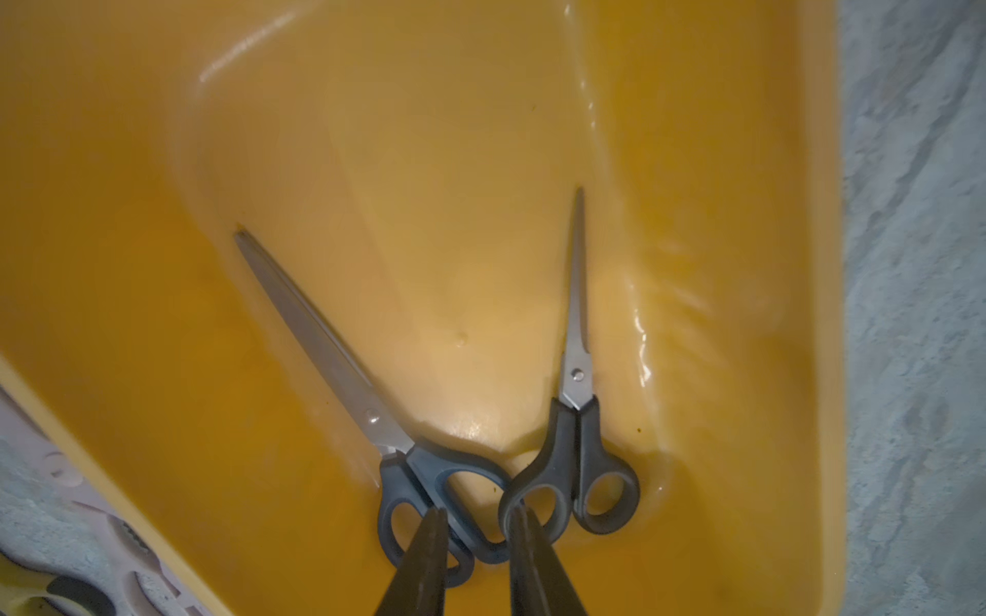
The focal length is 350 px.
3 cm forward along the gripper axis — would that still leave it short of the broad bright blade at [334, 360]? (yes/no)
yes

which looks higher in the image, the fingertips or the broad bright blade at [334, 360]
The broad bright blade at [334, 360] is higher in the image.

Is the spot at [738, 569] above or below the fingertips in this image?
In the image, the spot at [738, 569] is below the fingertips.

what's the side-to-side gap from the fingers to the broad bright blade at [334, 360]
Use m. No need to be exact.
Close to 0.06 m left.

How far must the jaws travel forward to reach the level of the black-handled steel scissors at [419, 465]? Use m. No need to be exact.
Something like 0.05 m.

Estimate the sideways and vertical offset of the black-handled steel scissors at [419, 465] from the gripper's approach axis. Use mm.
The gripper should go 28 mm left and 34 mm down.

